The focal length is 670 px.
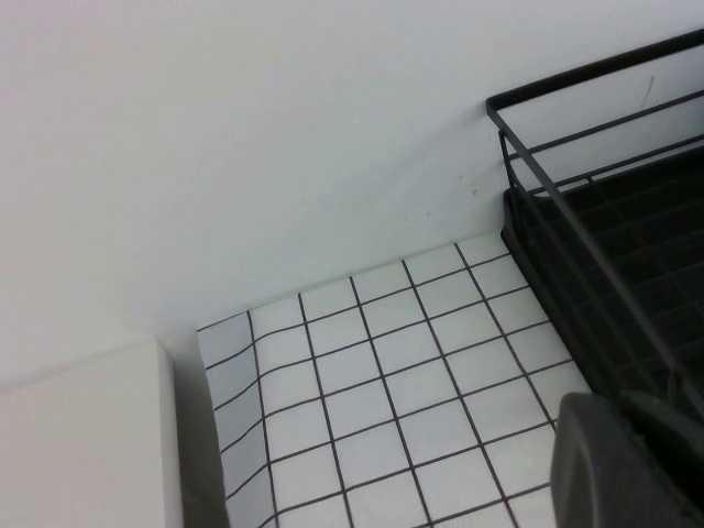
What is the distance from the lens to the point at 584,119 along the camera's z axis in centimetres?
56.3

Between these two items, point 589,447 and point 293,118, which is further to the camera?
point 293,118

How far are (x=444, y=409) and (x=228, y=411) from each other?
0.183 m

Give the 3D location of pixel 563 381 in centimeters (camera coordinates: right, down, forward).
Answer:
(15.4, 8.1, 49.5)

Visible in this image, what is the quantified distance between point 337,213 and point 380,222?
1.66 inches

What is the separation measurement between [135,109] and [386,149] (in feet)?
0.622

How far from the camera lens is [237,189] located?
52.7cm

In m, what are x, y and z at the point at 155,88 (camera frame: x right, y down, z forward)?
(-0.132, -0.122, 0.448)

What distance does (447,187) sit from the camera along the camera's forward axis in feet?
1.889

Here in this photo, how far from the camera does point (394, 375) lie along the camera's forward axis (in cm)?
53.9

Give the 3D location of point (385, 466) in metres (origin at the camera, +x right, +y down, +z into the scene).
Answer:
(0.022, 0.141, 0.481)

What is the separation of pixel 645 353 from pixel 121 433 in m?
0.421

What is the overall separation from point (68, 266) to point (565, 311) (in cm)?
39.6

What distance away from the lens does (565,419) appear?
111 millimetres

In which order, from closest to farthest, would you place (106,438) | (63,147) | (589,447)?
(589,447)
(63,147)
(106,438)

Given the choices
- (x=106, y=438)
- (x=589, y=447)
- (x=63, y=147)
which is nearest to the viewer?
(x=589, y=447)

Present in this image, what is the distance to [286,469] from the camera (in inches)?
19.73

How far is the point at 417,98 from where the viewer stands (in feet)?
1.650

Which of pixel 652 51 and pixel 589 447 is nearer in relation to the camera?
pixel 589 447

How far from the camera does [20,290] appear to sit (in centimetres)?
55.3

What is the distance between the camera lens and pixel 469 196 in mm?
589

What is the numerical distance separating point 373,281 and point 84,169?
0.267 m
